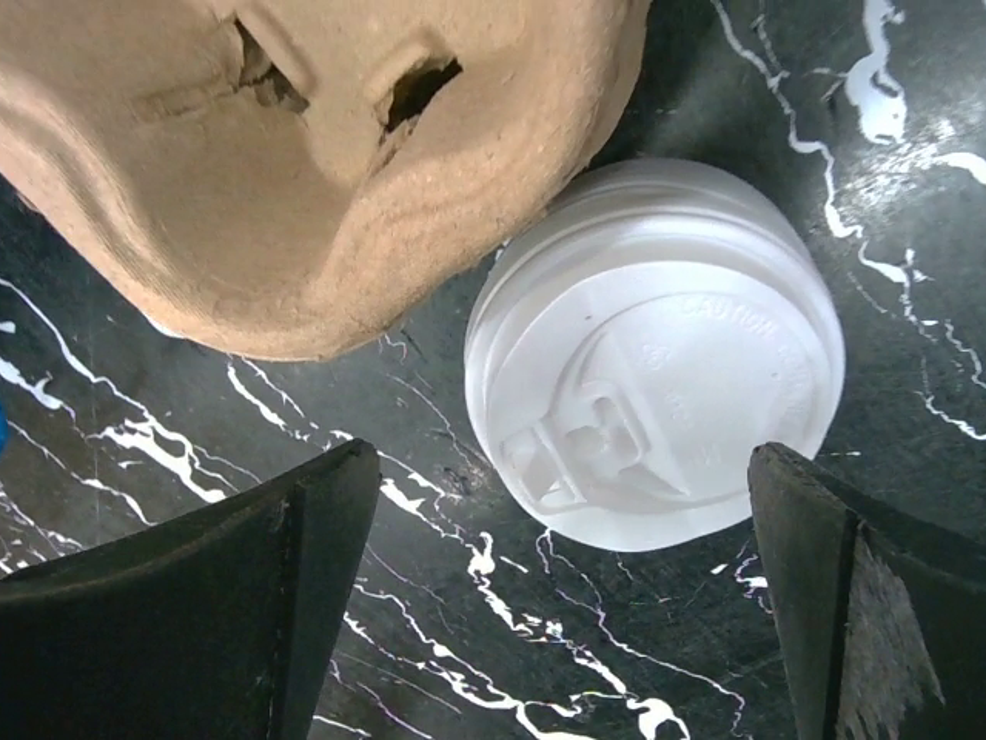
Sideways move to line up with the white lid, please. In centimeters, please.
2.0cm to the right
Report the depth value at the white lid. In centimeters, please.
13.4cm
